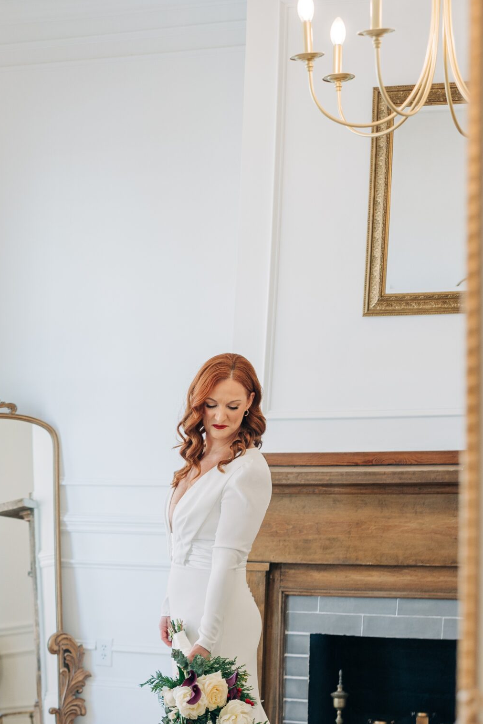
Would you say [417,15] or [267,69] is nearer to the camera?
[417,15]

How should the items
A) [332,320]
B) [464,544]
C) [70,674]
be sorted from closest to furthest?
1. [464,544]
2. [70,674]
3. [332,320]

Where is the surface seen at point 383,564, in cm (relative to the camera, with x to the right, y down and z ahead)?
(23, 32, 150)

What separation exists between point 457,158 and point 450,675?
2.30ft

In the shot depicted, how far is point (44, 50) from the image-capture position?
1.31 meters

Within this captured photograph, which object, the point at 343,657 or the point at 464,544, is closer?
the point at 464,544

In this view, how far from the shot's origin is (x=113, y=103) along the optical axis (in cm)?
153

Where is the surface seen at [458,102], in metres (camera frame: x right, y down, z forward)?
(0.31, -0.37, 1.39)

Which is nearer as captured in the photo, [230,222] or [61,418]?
[61,418]

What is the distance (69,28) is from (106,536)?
2.32ft

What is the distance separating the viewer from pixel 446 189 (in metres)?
1.34

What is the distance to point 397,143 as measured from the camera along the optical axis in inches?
57.8

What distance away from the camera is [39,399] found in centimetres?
135

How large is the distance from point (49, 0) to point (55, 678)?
0.92 metres

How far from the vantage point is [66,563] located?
50.6 inches

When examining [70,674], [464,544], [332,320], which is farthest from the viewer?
[332,320]

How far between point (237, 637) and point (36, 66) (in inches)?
36.8

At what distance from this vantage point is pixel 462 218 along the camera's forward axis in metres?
1.24

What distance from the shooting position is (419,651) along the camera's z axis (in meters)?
1.28

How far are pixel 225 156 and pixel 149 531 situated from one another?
2.51 feet

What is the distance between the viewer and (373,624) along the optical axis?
1.51 metres

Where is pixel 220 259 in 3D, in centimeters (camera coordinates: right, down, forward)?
(-4, -20, 182)

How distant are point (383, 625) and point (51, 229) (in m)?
0.80
